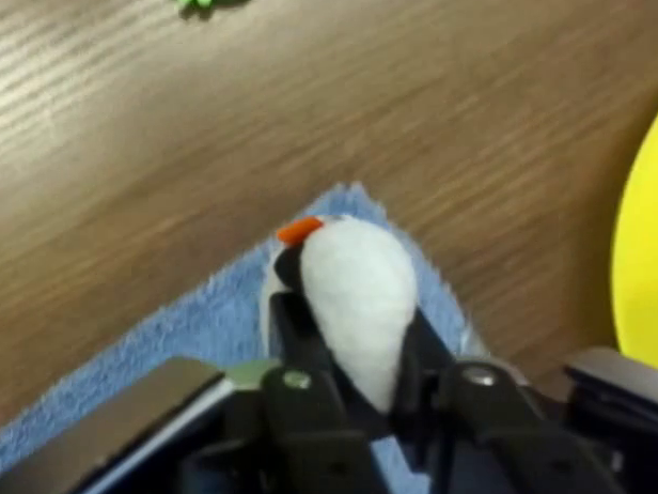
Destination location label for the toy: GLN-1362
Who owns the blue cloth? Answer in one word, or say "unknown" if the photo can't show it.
Unknown
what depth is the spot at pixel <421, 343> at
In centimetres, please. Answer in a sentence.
I'd say 14.7 cm.
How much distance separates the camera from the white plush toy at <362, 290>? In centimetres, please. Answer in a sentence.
I'd say 14.9 cm.
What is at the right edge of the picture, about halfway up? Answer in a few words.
A bright yellow object with a curved edge
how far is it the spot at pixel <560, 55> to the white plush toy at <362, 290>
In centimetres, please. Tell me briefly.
Around 15.2 cm.
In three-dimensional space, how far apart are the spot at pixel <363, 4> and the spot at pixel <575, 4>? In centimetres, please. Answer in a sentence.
That's roughly 6.7 cm.
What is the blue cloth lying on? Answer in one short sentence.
The blue cloth is lying on a wood-grain surface.
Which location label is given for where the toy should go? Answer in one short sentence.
The toy should go to the location labelled GLN-1362.
